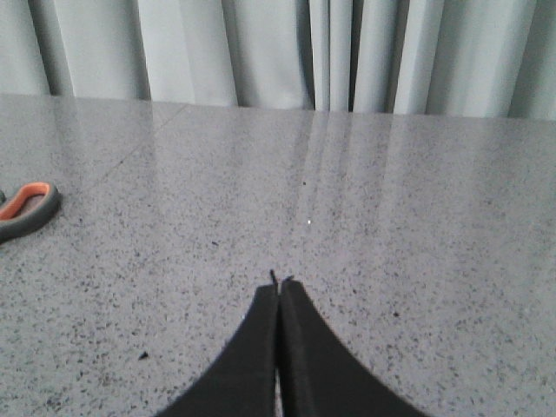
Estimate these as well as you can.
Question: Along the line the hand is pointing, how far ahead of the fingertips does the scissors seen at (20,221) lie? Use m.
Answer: Around 0.175 meters to go.

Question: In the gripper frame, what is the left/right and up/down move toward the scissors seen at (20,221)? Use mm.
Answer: Move the gripper 177 millimeters to the left and 46 millimeters down.

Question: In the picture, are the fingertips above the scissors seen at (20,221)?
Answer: No.

